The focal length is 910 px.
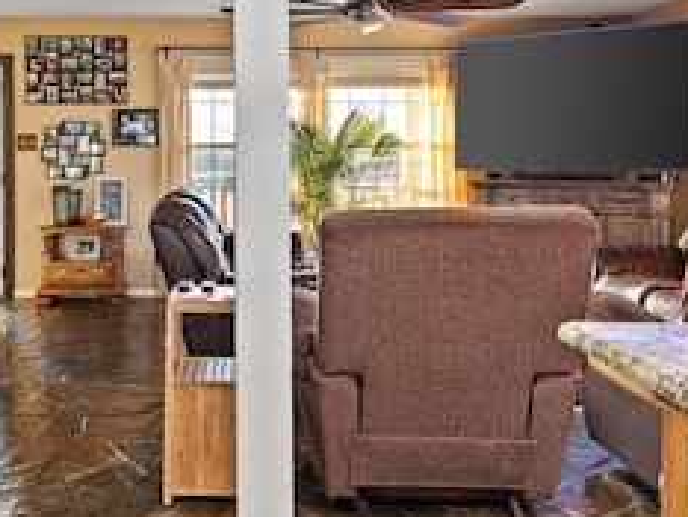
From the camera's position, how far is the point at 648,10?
7234mm

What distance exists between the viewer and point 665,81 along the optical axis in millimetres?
6307

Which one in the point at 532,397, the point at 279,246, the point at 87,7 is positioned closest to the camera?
the point at 279,246

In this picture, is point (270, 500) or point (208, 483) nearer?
point (270, 500)

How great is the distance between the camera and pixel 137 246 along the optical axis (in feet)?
24.3

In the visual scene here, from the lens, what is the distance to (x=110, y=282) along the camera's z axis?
7.14m

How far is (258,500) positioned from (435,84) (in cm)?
559

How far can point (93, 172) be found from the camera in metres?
7.27

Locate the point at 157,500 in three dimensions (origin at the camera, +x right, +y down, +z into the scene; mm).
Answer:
(-651, 820, 3156)

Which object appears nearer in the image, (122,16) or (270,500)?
(270,500)

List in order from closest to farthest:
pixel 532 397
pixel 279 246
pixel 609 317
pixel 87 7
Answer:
pixel 279 246 < pixel 532 397 < pixel 609 317 < pixel 87 7

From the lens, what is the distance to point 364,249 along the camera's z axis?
279 centimetres

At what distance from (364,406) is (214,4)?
4.25m

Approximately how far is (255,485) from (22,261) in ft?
17.4

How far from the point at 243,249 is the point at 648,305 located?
2.65 m

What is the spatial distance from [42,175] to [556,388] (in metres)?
5.32

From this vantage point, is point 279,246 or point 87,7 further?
point 87,7

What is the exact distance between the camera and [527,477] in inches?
124

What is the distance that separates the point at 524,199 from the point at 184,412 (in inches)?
185

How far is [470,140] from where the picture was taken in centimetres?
732

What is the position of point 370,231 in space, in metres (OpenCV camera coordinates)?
(0.07, -0.09, 2.77)

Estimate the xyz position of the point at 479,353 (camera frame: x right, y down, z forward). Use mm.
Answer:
(406, 284, 2966)

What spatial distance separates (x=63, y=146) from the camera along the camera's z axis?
718 cm
